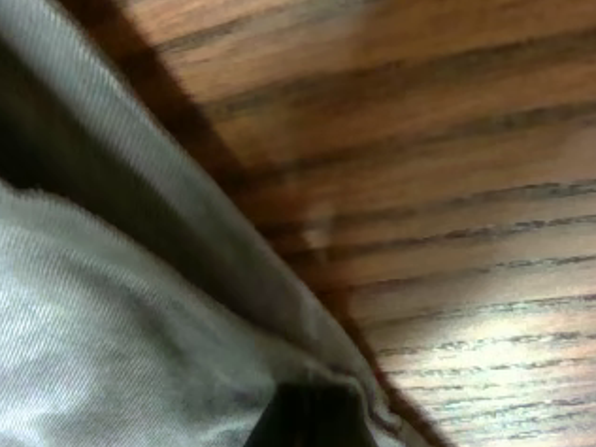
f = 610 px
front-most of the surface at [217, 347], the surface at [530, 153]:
surface at [530, 153]
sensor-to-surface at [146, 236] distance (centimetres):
8.1
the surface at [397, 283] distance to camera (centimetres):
8.4
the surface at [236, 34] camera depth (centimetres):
6.5
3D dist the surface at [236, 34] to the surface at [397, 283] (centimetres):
3.9
